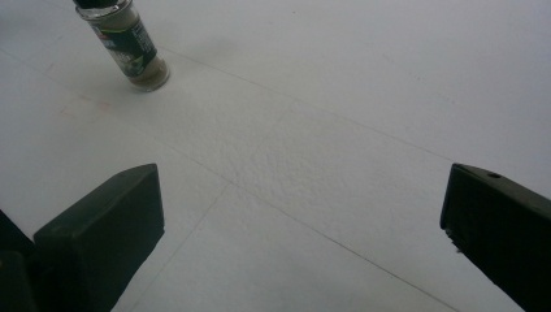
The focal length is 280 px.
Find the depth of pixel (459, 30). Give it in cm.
approx. 27.3 cm
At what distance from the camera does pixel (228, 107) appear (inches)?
approx. 9.7 in
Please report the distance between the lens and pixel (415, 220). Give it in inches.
approx. 7.0 in
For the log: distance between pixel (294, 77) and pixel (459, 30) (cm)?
approx. 17.0 cm
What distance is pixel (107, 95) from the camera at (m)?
approx. 0.273 m
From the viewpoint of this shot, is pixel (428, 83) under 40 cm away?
yes
